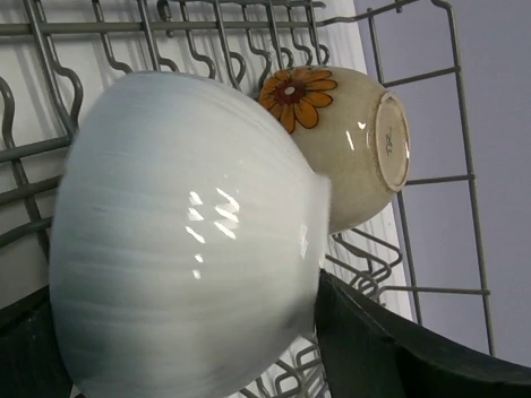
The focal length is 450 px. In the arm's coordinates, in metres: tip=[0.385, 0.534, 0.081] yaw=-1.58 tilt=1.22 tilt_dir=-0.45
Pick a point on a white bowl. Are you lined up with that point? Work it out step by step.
White bowl: pixel (190, 223)
Spot straight below the gripper: (199, 281)
Gap right in the image ≈ -0.035 m
Gap up in the image ≈ 0.013 m
Image right, in the arm's axes = (cos(yaw), sin(yaw)) = (cos(-1.58), sin(-1.58)) = (-0.009, -1.000)
Image up, in the arm's axes = (-sin(yaw), cos(yaw)) = (1.000, -0.009)
Move = gap right × image right + gap up × image up = -0.035 × (-0.009, -1.000) + 0.013 × (1.000, -0.009) = (0.013, 0.035) m
Goal = tip + move = (0.385, 0.534) + (0.013, 0.035) = (0.398, 0.569) m
Distance to move = √(0.013² + 0.035²) = 0.037 m
Lined up (within 0.02 m)? 0.037 ≥ 0.02, so no
